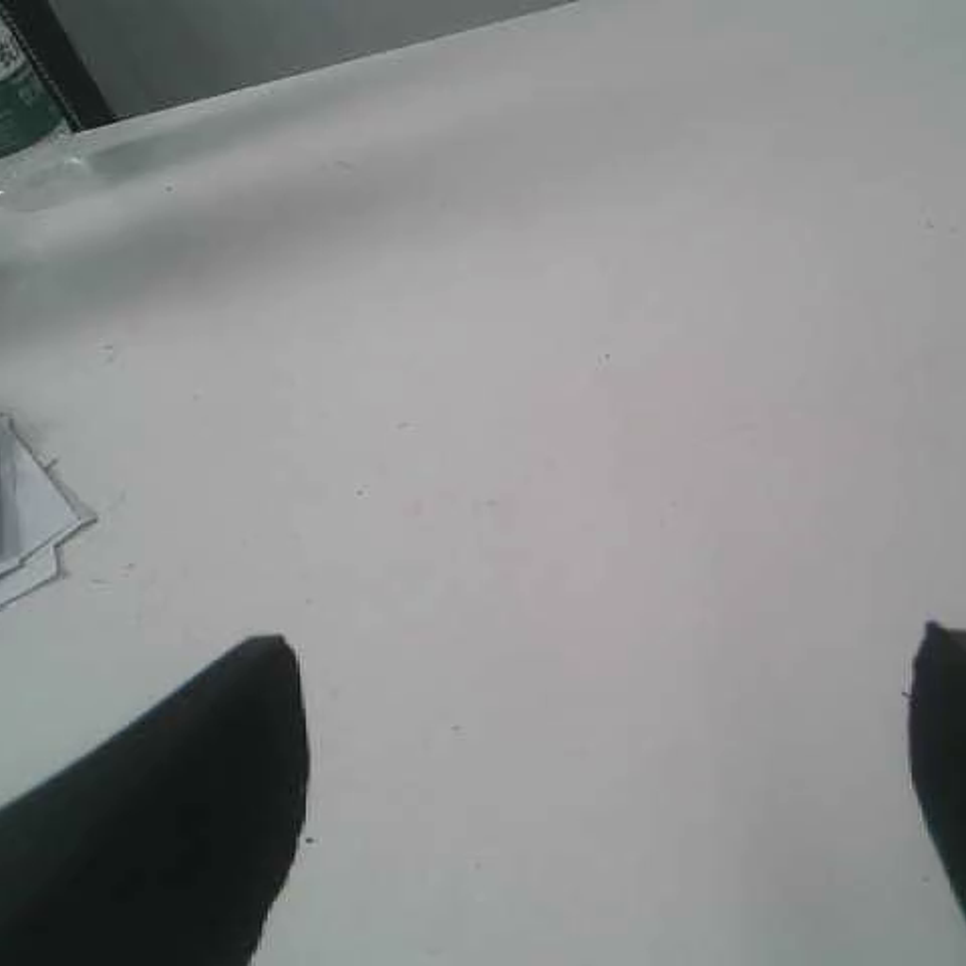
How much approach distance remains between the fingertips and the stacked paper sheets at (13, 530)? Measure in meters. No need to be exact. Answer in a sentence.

Counting only the direction the gripper points, the stacked paper sheets at (13, 530) is ahead of the jaw tips by 0.24 meters.

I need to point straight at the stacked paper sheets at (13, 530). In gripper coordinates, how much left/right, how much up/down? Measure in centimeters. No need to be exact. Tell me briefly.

Move 22 centimeters left and 9 centimeters down.

